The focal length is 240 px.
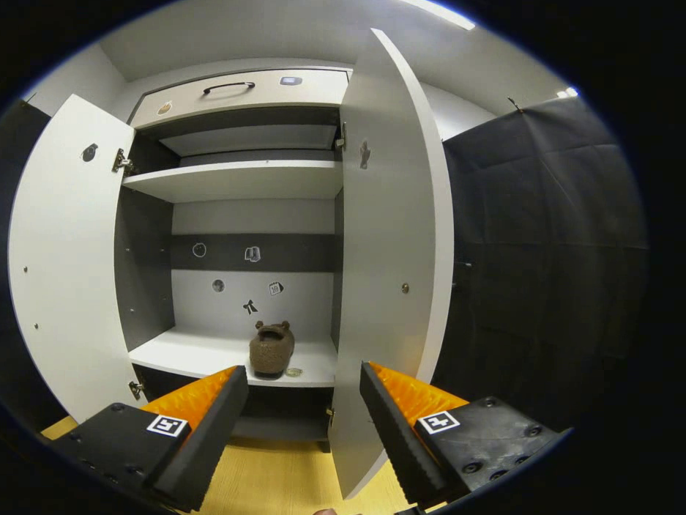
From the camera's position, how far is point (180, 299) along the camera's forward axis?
1.945ft

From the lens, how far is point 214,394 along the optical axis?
89 millimetres

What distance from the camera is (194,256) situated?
60.2 centimetres

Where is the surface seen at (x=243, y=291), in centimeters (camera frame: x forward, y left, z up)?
(63.4, 28.8, -11.5)

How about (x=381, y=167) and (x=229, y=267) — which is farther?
(x=229, y=267)

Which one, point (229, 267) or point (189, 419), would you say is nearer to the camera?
point (189, 419)

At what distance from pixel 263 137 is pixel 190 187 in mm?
246

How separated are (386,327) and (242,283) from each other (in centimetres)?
54.5

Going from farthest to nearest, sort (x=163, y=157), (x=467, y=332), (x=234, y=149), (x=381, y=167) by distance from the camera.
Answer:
(x=467, y=332)
(x=234, y=149)
(x=163, y=157)
(x=381, y=167)

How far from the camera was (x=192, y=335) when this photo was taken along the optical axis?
52.5 cm

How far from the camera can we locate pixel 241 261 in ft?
2.077

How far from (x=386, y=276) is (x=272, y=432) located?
50.3cm

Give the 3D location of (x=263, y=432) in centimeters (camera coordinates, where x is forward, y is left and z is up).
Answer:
(37.5, 15.7, -45.9)

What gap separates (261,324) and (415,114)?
2.190 feet

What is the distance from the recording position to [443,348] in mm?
1053

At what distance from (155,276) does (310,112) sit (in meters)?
0.608

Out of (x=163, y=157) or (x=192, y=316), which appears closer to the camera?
(x=163, y=157)

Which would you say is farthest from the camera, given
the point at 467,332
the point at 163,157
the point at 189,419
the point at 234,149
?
the point at 467,332

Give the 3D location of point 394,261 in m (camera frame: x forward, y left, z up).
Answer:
(0.196, -0.044, -0.003)

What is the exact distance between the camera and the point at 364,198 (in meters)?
0.279

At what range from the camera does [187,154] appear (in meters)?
0.547

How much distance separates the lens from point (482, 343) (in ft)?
2.745

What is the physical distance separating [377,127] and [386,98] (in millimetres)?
43
